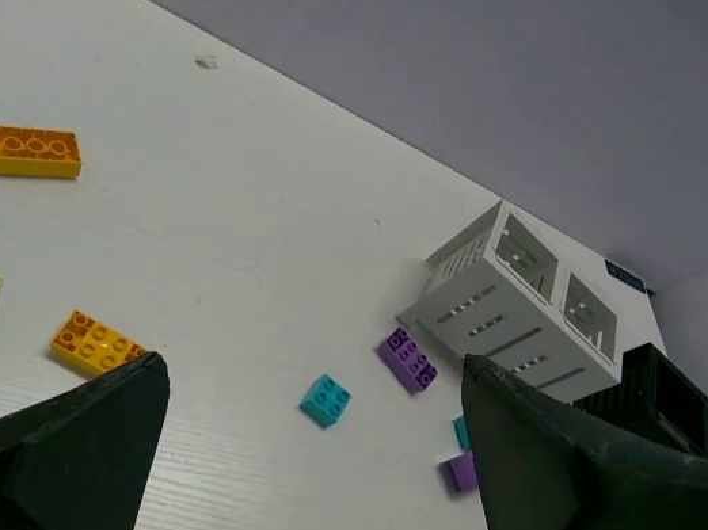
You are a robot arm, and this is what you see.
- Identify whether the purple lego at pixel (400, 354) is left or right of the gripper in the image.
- right
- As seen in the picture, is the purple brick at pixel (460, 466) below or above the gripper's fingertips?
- below
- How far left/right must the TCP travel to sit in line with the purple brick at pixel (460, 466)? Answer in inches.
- right: 4.9 inches
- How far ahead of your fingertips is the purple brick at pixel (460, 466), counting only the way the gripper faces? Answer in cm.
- 11.6 centimetres
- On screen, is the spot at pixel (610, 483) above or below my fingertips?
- below
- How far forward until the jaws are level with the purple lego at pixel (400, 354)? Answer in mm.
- 215 millimetres
